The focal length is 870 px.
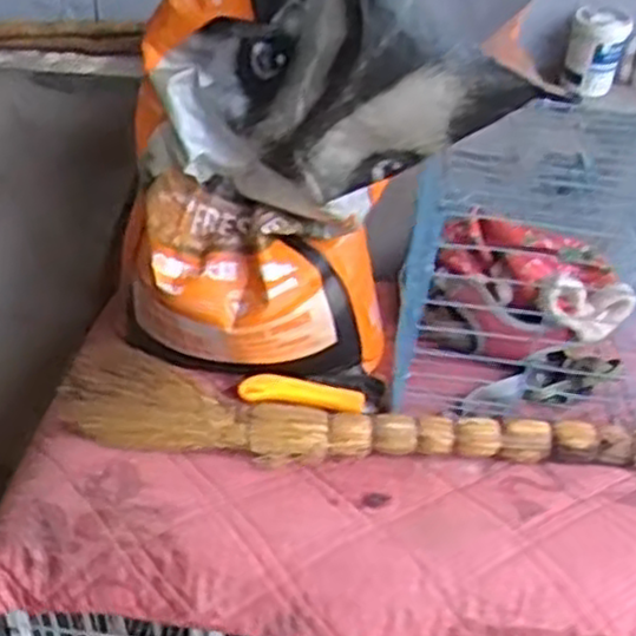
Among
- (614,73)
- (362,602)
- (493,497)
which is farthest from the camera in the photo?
(614,73)

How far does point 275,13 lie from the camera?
33.35 inches

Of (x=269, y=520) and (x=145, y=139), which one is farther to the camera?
(x=145, y=139)

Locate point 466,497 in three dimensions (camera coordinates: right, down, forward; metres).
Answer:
(0.155, 0.188, 0.902)

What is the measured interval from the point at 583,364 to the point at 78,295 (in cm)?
78.0

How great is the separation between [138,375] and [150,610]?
282 millimetres

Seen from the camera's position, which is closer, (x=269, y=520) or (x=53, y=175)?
(x=269, y=520)

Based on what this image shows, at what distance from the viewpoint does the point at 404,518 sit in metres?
0.863

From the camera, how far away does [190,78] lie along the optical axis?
89.1cm

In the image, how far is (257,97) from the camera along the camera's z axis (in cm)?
89.2

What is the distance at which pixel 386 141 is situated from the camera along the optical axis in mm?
866

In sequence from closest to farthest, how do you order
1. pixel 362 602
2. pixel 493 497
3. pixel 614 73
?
pixel 362 602 → pixel 493 497 → pixel 614 73

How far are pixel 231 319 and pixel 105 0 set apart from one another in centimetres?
59.5

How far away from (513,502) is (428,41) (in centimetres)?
45.0

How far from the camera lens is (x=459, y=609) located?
80.9 centimetres

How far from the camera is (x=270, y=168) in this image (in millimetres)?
900

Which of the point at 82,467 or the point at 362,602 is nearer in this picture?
the point at 362,602

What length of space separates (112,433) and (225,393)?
14.6 centimetres

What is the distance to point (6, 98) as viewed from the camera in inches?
50.83

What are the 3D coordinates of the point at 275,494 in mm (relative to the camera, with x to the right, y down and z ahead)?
(-44, 183, 886)

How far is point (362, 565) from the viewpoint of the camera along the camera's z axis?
81.5 cm

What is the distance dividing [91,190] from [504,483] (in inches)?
29.76

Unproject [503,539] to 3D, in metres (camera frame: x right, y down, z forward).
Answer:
(0.184, 0.221, 0.854)
